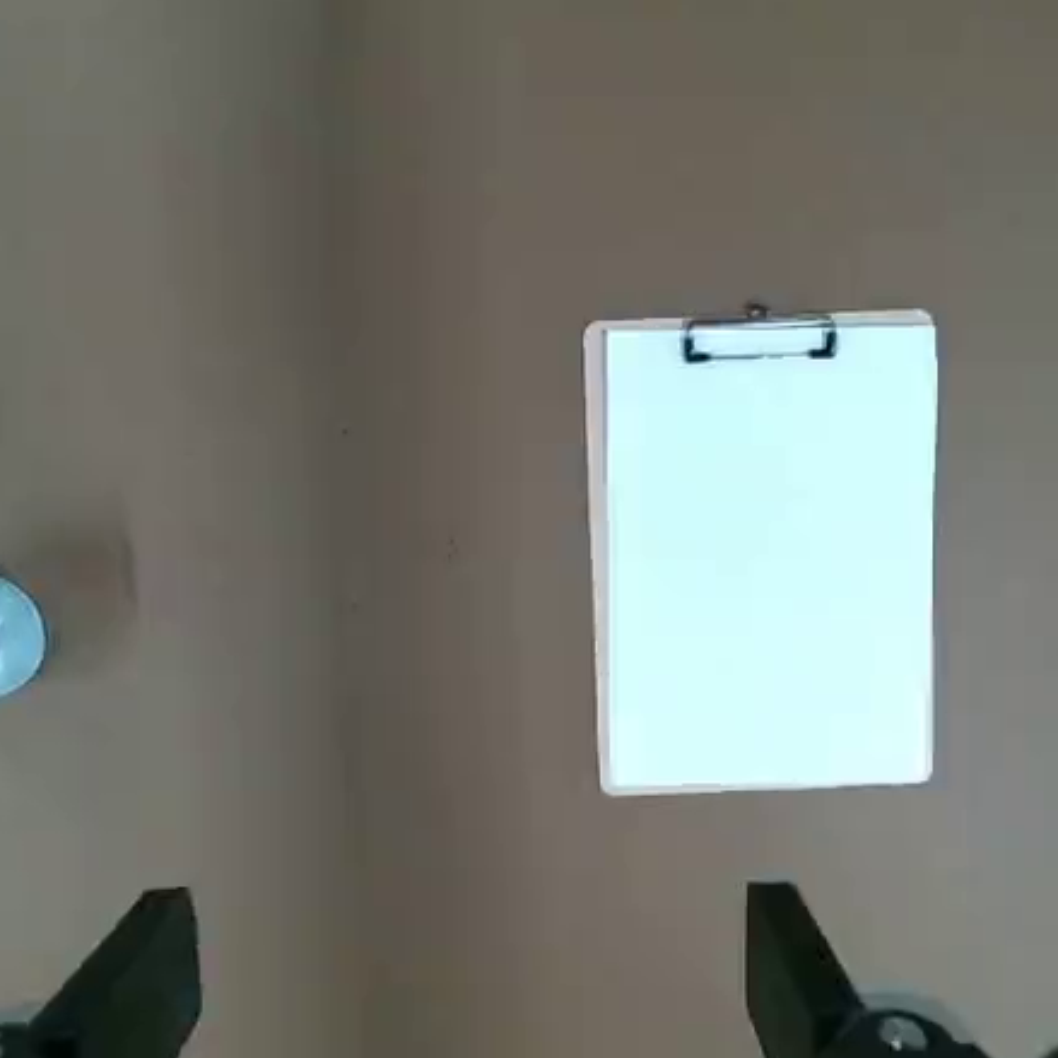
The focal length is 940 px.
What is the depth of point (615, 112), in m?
0.579
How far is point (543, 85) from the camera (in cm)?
57.8
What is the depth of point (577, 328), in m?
0.592
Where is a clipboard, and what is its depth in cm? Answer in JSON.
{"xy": [760, 439], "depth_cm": 59.7}
